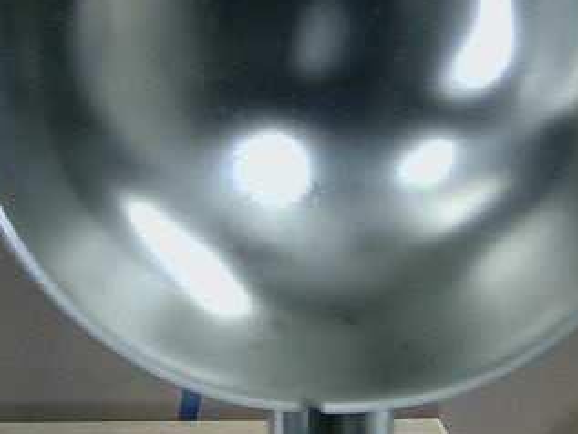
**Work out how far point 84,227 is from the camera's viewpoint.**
12.5 cm

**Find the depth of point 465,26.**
13.8 cm

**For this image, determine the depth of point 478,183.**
13.6 cm

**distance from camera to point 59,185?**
12.6 cm

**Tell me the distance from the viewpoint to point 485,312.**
12.7 cm

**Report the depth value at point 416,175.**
13.5 cm

